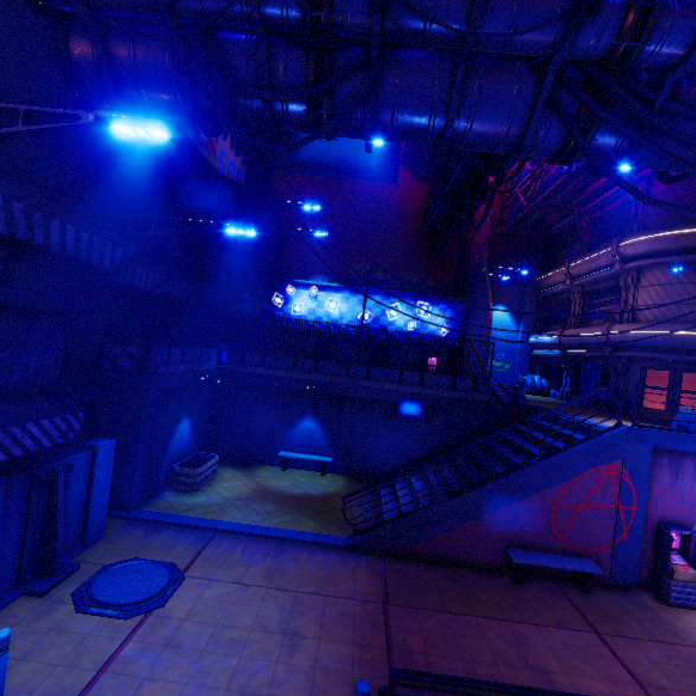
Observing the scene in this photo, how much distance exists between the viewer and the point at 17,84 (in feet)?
21.2

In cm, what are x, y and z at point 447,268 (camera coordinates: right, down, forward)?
(653, -520, 2494)

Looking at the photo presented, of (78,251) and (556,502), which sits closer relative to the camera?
(78,251)

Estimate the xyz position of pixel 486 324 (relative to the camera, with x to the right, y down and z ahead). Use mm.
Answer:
(8465, -1430, 23357)

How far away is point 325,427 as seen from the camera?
58.9 feet

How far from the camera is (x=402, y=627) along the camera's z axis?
8411 millimetres

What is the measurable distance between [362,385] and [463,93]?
12727mm

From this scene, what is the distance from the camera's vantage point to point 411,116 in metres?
7.30

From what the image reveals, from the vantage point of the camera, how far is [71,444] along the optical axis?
9.68 meters

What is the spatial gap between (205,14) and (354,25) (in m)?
2.53

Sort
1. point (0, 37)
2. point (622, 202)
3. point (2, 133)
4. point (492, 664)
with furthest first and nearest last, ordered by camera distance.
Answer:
1. point (622, 202)
2. point (492, 664)
3. point (0, 37)
4. point (2, 133)

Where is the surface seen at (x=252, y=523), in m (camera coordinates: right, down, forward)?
(-3.02, 5.57, 12.19)

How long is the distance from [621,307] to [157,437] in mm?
23333

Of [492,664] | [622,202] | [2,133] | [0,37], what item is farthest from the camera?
[622,202]

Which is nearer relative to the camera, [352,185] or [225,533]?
[225,533]

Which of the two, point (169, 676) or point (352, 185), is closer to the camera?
point (169, 676)

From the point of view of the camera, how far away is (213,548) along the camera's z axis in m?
10.7

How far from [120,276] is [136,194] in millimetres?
3806

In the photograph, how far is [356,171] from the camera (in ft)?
83.5

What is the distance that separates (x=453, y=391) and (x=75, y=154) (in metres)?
15.6

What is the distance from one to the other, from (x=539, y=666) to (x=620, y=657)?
2.10 m

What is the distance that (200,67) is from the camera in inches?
282

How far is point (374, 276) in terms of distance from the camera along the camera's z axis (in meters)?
25.1
